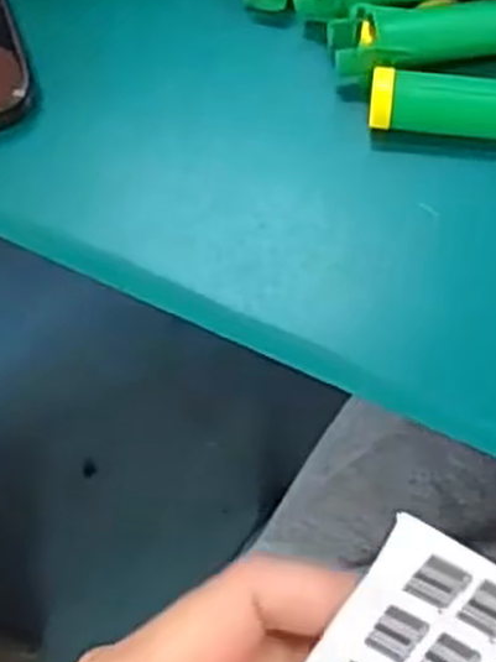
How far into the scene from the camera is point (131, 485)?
1.046 meters

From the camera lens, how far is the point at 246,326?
0.332 meters

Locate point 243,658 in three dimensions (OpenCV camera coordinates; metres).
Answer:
(-0.001, 0.076, 0.234)

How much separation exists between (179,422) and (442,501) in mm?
666

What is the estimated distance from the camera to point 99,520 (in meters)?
1.035

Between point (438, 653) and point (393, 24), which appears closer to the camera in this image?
point (438, 653)

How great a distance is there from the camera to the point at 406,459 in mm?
423

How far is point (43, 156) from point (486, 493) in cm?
22.1

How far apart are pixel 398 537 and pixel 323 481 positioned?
23.0 cm

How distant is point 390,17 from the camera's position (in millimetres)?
317

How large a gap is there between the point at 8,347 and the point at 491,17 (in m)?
0.848

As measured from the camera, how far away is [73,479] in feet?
3.426

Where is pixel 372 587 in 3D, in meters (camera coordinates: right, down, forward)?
(0.028, 0.056, 0.219)

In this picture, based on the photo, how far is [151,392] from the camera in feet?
3.477

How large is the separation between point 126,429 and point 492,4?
793 mm

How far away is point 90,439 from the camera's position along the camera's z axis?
1.050 m

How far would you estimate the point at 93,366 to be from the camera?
1070 millimetres

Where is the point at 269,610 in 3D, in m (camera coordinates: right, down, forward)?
(0.005, 0.064, 0.229)

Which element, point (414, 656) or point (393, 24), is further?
point (393, 24)

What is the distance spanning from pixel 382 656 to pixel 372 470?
0.202 meters
